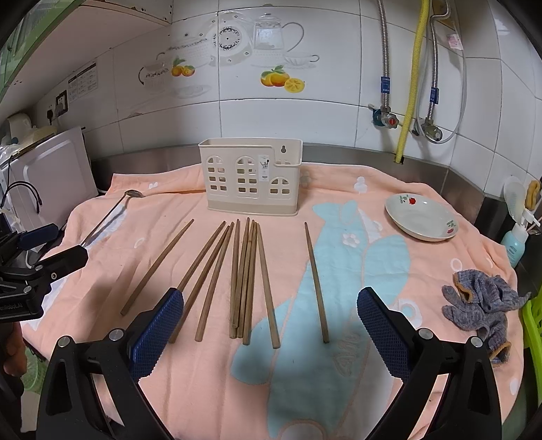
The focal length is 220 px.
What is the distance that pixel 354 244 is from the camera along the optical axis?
35.7cm

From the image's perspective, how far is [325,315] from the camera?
0.241 m

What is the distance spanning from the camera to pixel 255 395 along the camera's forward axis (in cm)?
15.8

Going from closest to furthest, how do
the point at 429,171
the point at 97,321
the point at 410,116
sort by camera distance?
the point at 97,321 → the point at 410,116 → the point at 429,171

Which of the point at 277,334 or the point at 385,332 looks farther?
the point at 277,334

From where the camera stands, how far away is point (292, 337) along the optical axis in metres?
0.217

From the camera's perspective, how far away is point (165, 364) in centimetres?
17.7

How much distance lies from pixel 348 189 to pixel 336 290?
1.012ft

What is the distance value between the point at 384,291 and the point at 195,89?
1.881 feet

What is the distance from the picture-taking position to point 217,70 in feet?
1.337

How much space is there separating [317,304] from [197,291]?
0.161 meters

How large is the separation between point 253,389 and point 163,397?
9.6 centimetres

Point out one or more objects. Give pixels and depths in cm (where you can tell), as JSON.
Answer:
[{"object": "crumpled grey glove", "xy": [479, 299]}, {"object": "chopsticks", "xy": [246, 275], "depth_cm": 29.4}, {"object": "white dish", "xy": [420, 217], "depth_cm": 41.3}]

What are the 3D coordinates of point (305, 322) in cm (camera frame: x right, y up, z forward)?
(4.1, -12.2, 23.4)

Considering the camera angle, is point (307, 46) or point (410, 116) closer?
point (307, 46)

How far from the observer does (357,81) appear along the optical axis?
1.298 feet

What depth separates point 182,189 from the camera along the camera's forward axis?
0.504 metres

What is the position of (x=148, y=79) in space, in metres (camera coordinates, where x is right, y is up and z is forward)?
(-0.320, 0.378, 0.410)
